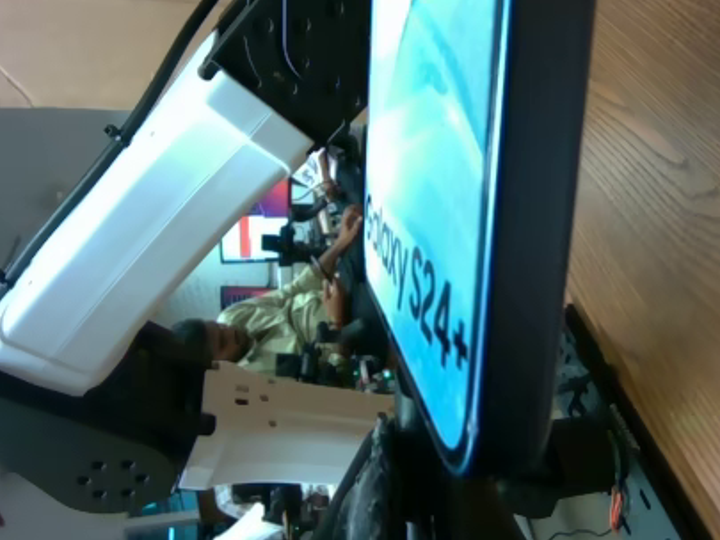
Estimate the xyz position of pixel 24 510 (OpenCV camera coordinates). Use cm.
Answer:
(-225.0, 162.8, 427.1)

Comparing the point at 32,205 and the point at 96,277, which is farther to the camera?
the point at 32,205

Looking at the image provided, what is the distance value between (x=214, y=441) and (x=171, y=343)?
6.9cm

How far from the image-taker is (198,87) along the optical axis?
0.255 meters

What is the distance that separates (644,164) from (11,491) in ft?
16.049

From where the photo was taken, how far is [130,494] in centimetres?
35.5

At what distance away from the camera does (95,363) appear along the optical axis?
0.319 metres

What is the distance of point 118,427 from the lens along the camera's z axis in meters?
0.332

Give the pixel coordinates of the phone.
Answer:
[484,182]

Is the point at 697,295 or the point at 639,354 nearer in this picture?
the point at 697,295

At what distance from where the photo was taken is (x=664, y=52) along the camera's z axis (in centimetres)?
42.1

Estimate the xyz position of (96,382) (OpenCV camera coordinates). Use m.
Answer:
(-0.138, 0.060, 0.329)

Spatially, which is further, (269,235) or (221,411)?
(269,235)

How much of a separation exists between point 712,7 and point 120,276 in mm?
416

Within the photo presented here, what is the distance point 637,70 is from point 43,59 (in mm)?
729

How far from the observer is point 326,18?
0.231 meters

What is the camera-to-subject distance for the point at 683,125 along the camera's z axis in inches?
15.89

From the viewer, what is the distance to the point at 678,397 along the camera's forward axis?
41.9 centimetres
